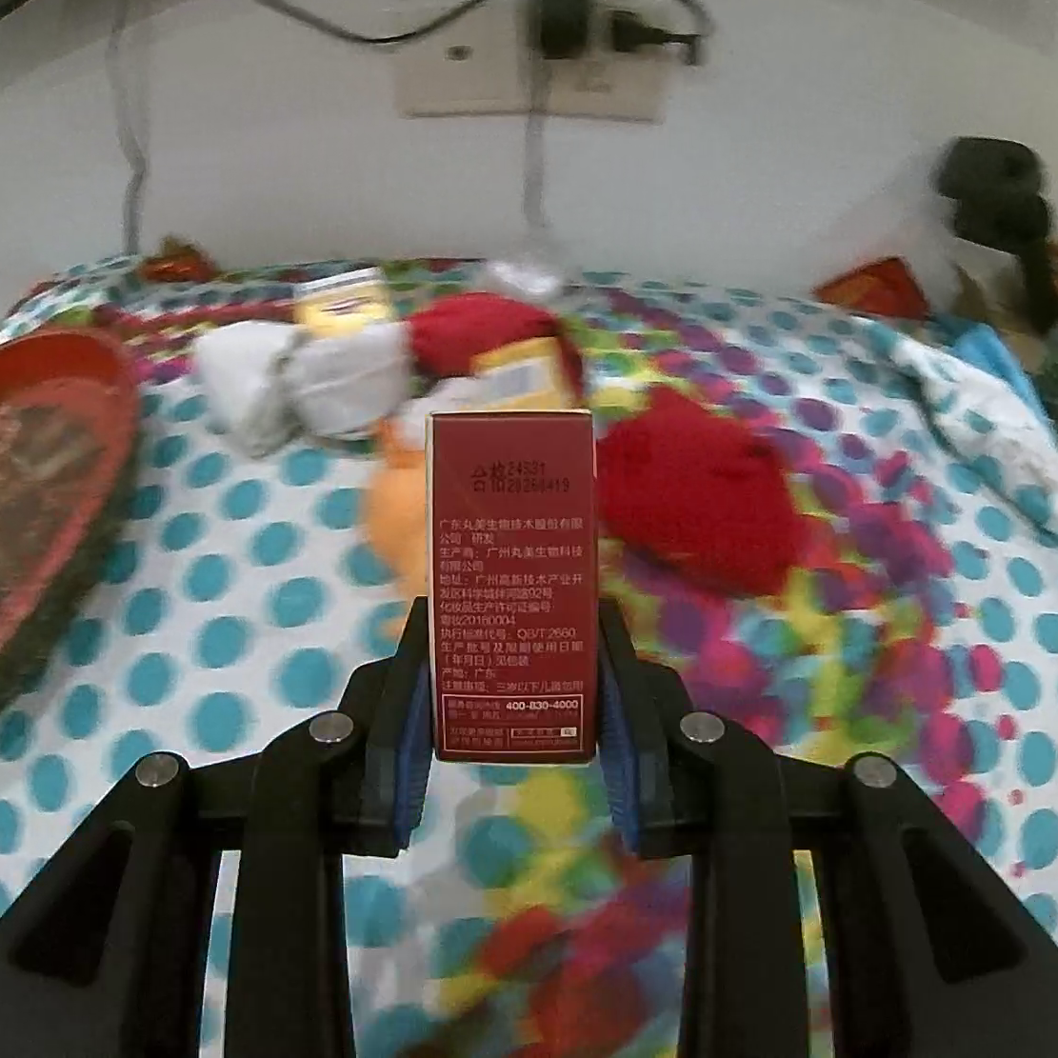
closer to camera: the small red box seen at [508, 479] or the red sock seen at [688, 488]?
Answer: the small red box
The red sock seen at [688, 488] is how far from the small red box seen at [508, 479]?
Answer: 12.3 cm
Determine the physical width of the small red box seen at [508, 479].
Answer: 2.8 cm
